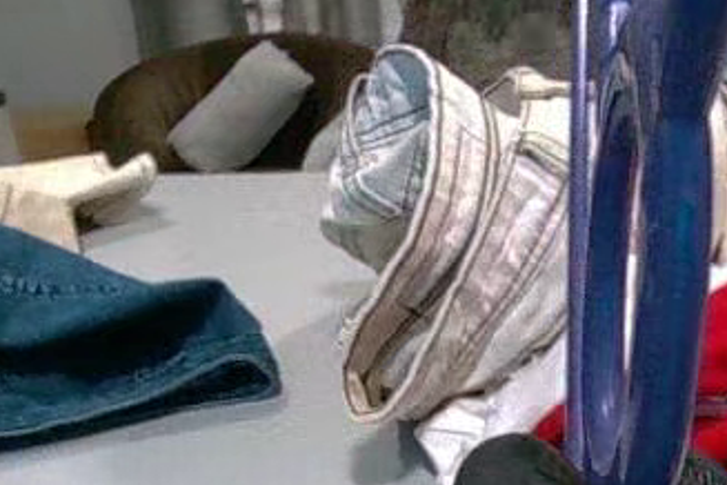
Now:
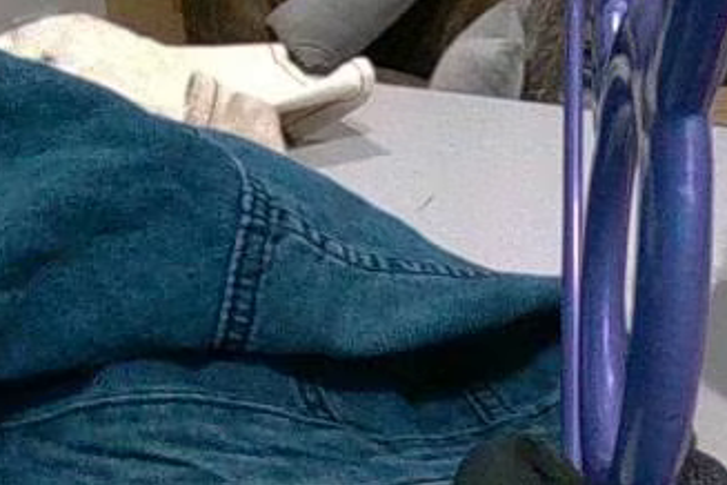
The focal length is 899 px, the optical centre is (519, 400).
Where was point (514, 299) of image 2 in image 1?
[140, 294]
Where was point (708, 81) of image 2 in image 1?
on the gripper
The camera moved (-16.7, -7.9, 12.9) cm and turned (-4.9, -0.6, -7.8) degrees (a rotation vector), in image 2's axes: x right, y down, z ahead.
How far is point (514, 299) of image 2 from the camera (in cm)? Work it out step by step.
Same point in image 1: (140, 294)
Lens distortion: small
Corrected for the turn = (140, 294) rotated by (4.9, 0.6, 7.8) degrees = (168, 165)
Parallax in x = 168 - 514 = -346 px
Pixels from centre = 168 - 519 = -351 px
Depth = (focal length · move right - pixels from centre · move ahead) / parallax = (899 · (-16.7) - (-351) · 12.9) / (-346) = (-15013.3 - (-4527.9)) / (-346) = -10485.4 / (-346) = 30.3 cm
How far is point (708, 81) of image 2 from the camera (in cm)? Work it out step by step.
Same point in image 1: it moves with the camera, so can't triangulate
Depth ≈ 5.7 cm
